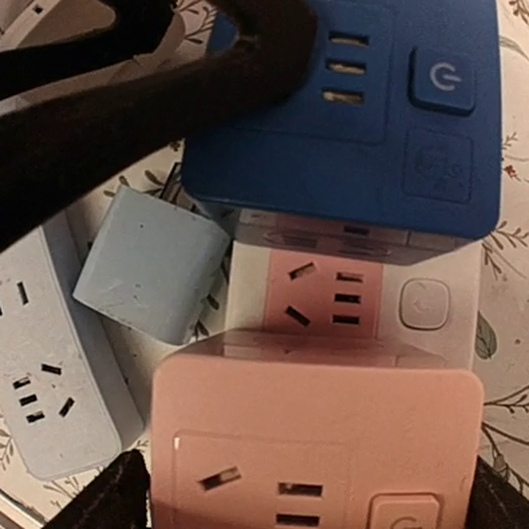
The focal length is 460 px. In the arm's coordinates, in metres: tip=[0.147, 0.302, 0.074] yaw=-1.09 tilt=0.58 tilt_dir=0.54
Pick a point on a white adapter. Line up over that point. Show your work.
White adapter: at (63, 397)
Going straight down, the gripper lands at: (293, 474)
Gap right in the image ≈ -0.077 m
Gap up in the image ≈ 0.008 m
Image right, in the arm's axes = (cos(yaw), sin(yaw)) = (cos(-1.09), sin(-1.09)) = (0.462, -0.887)
Image up, in the arm's axes = (-sin(yaw), cos(yaw)) = (0.887, 0.462)
Move = gap right · image right + gap up · image up = -0.077 · (0.462, -0.887) + 0.008 · (0.887, 0.462) = (-0.028, 0.072) m
Target = tip + move = (0.147, 0.302) + (-0.028, 0.072) = (0.119, 0.374) m
Length of the move = √((-0.028)² + 0.072²) = 0.077 m
Already lined up (within 0.02 m)? 0.077 ≥ 0.02, so no
